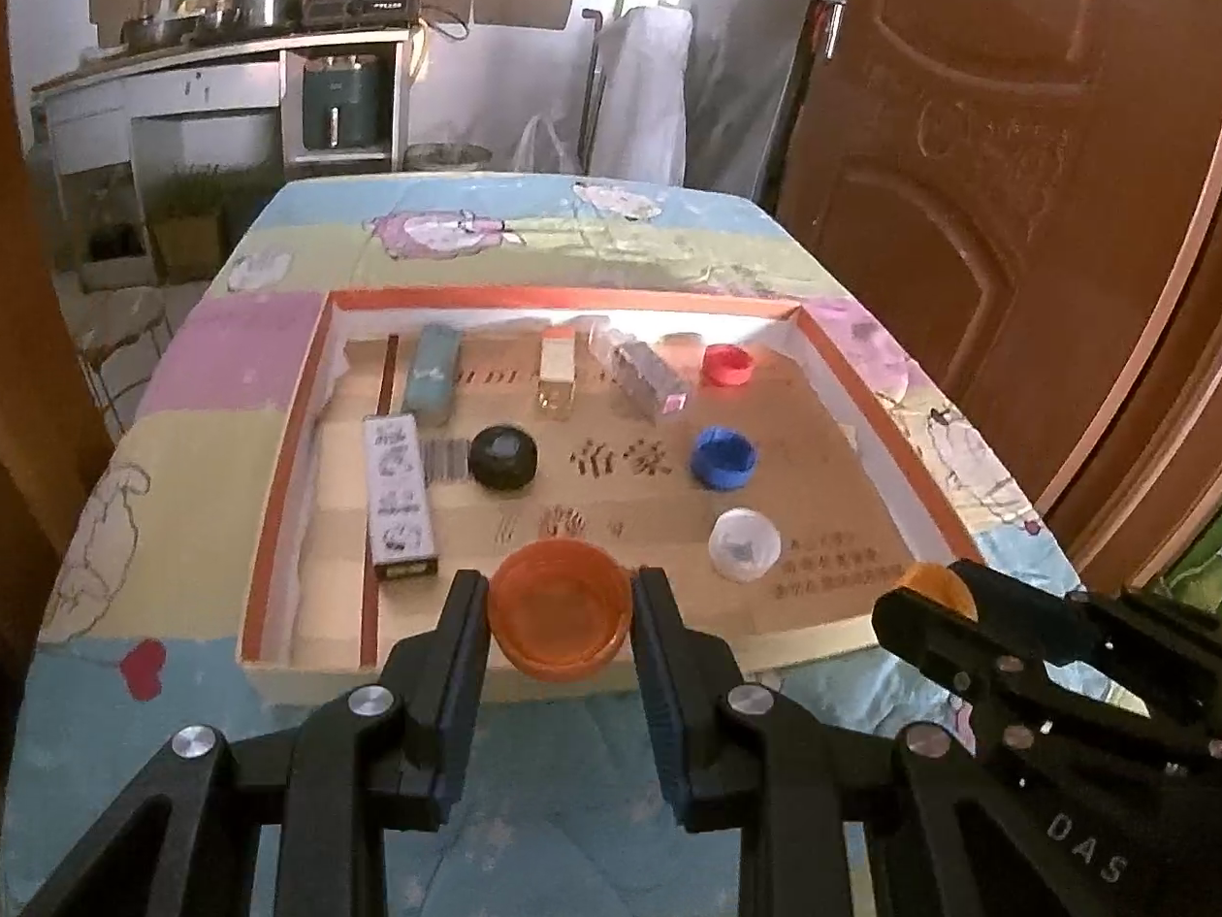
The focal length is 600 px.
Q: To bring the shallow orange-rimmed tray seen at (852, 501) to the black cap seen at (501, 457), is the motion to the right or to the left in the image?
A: Left.
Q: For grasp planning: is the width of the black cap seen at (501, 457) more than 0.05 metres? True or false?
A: False.
